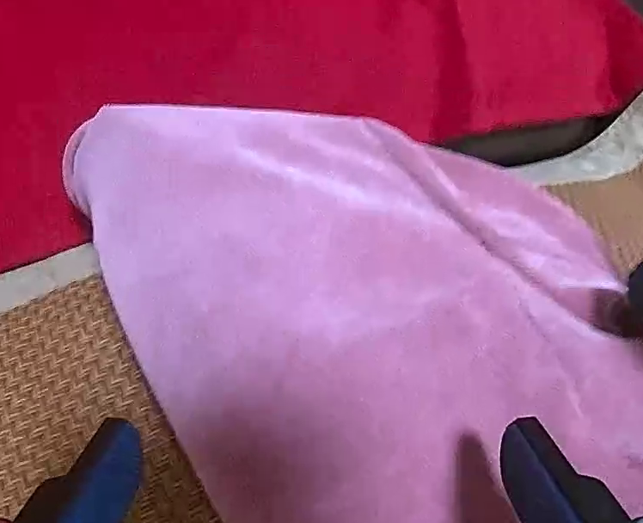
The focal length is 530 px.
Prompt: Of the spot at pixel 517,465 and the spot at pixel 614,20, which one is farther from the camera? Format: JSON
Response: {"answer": "spot at pixel 614,20"}

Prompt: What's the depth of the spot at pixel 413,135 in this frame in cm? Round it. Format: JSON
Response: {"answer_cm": 37}

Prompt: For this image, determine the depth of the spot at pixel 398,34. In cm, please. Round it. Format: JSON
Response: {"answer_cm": 36}

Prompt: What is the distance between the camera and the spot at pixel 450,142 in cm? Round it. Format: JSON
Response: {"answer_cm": 38}

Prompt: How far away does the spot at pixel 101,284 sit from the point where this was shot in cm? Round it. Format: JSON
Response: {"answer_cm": 27}

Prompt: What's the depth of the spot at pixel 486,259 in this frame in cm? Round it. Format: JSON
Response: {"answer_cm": 18}

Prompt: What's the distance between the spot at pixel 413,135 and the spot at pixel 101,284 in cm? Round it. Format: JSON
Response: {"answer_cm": 24}

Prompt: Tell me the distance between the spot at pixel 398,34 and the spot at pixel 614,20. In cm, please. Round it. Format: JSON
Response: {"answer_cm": 33}

